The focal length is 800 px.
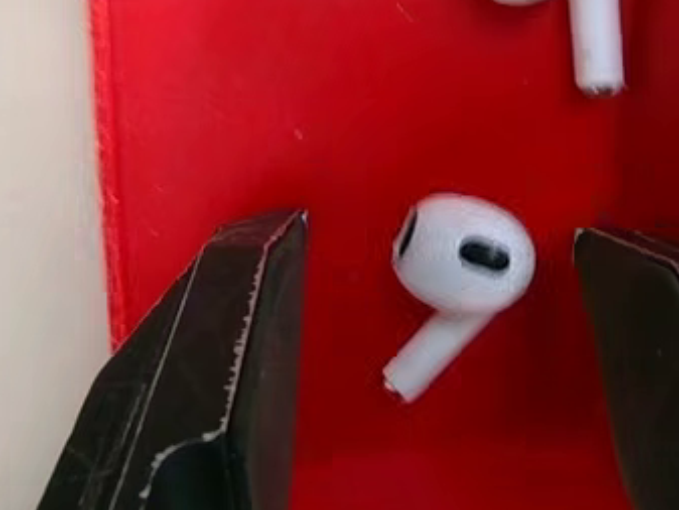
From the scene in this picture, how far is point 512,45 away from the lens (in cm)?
10.2

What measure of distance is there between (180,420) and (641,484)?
0.050 m

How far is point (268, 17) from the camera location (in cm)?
9.8

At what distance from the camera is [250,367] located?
0.068 m

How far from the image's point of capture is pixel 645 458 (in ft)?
0.276

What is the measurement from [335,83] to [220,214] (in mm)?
23

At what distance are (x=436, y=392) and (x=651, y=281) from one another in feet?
0.130

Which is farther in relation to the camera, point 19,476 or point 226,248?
point 19,476

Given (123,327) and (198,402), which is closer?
(198,402)

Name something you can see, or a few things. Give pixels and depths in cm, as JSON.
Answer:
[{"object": "earbud", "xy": [448, 275], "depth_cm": 10.1}, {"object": "red tray", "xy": [238, 15], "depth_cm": 9.7}]

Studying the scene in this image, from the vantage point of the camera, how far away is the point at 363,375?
0.374 feet

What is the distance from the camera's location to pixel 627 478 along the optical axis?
0.090 metres

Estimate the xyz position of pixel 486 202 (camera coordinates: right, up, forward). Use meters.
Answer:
(0.020, 0.007, 0.106)

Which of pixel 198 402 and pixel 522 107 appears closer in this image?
pixel 198 402

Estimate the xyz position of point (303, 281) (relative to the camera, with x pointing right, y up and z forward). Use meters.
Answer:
(-0.005, -0.003, 0.105)

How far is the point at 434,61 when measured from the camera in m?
0.101

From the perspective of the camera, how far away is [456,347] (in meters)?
0.111

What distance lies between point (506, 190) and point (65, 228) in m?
0.059
